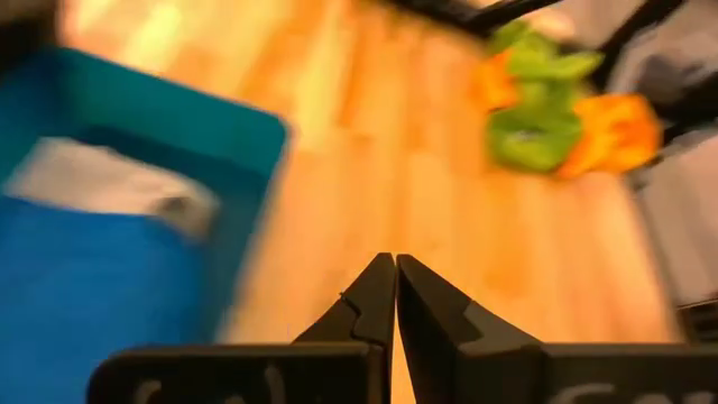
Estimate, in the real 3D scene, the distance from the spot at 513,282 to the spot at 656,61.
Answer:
about 20.4 inches
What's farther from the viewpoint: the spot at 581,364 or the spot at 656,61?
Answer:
the spot at 656,61
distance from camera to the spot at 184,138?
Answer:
about 12.1 inches
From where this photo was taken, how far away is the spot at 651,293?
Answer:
about 15.8 inches
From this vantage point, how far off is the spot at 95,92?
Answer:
about 11.1 inches
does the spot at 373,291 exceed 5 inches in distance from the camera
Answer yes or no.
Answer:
no
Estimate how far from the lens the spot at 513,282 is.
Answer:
about 13.9 inches
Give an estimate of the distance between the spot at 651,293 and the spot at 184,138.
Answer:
about 20.0 inches
